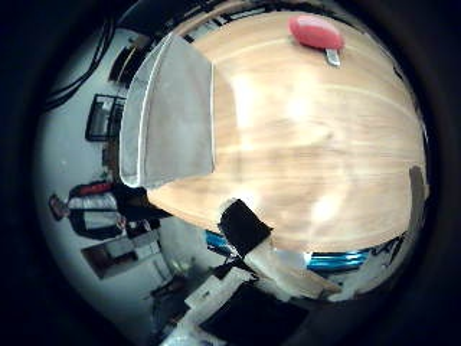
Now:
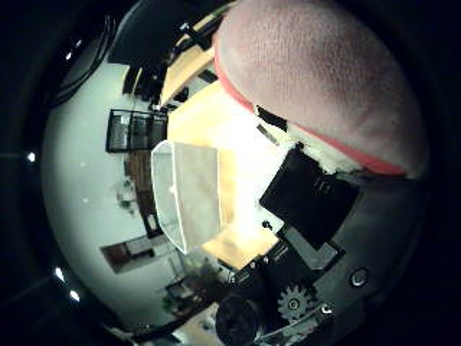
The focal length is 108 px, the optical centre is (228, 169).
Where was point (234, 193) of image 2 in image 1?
[235, 93]
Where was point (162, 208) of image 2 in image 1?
[127, 147]
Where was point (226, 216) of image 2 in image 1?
[223, 133]
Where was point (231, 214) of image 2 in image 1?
[231, 124]
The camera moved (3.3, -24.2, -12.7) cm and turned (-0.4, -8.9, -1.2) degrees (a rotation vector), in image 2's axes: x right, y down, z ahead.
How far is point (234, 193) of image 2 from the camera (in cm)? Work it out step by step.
Match in image 1: (235, 93)
Lens distortion: too large to triangulate
Depth by eye ~ 32.9 cm
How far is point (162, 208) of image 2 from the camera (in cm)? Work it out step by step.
Match in image 1: (127, 147)
Lens distortion: too large to triangulate
Depth by eye ~ 41.4 cm
